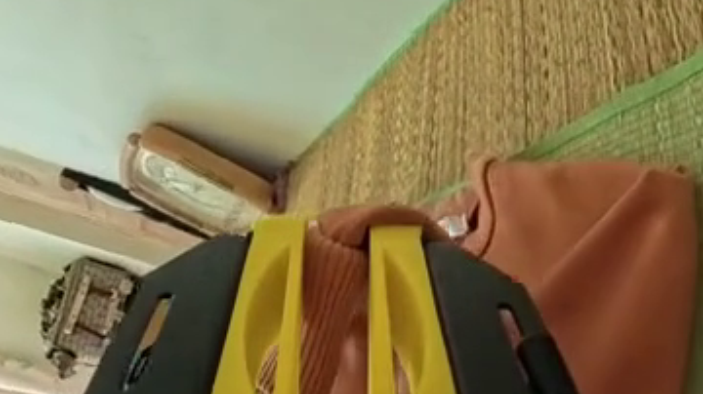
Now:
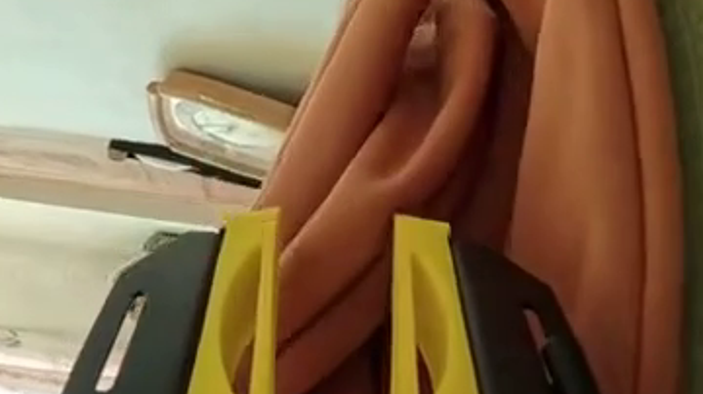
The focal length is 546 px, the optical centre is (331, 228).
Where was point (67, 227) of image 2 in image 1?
out of view
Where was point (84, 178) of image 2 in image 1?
[22, 193]
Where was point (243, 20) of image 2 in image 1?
[238, 96]
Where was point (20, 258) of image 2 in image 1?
out of view
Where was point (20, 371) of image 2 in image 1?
out of view
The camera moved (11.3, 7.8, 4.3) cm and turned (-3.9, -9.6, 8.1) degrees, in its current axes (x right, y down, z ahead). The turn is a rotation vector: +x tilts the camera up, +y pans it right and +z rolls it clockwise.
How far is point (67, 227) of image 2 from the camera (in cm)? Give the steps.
Same point in image 1: out of view, so can't triangulate
Estimated depth ≈ 277.1 cm
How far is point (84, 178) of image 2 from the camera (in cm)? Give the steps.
Same point in image 1: (22, 193)
Lens distortion: too large to triangulate
Estimated depth ≈ 221.2 cm
